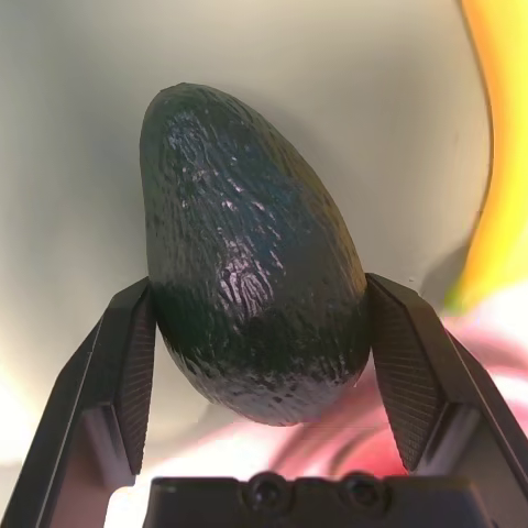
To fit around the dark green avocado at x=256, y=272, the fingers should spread 6 cm.
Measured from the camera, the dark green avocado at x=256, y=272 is 11 cm away.
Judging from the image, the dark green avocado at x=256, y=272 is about 9 cm long.
